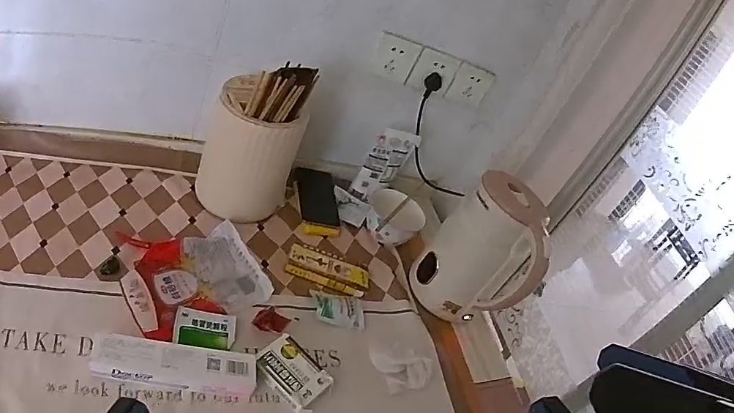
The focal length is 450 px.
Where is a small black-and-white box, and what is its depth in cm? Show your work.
Pixel: (294, 372)
Edges: (266, 346), (316, 399)
Size in the image = sqrt((316 - 266)^2 + (399 - 346)^2) = 73 px
Physical size ≈ 10.3 cm
Depth = focal length * physical size / size in the image = 450 * 10.3 / 73 = 63.5 cm
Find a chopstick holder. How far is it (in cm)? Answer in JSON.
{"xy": [250, 160], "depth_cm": 67.7}
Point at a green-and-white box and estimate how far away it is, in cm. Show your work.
Pixel: (204, 326)
Edges: (174, 324), (234, 333)
Size in the image = sqrt((234 - 174)^2 + (333 - 324)^2) = 61 px
Physical size ≈ 8.6 cm
Depth = focal length * physical size / size in the image = 450 * 8.6 / 61 = 63.4 cm
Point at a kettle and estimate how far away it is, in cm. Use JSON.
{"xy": [481, 255], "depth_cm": 71.4}
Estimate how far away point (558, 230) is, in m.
0.83
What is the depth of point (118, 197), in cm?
67.7
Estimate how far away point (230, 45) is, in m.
0.66
